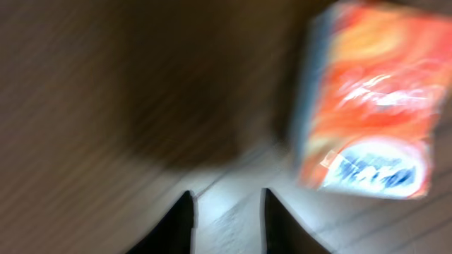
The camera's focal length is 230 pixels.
The orange Kimberly-Clark tissue pack at pixel (376, 80): lateral and vertical shift needed to align the TCP? Tell me briefly. About 2.3 inches right and 2.0 inches up.
How far forward until the jaws are level with the orange Kimberly-Clark tissue pack at pixel (376, 80)? Tell me briefly. 0.7 inches more.
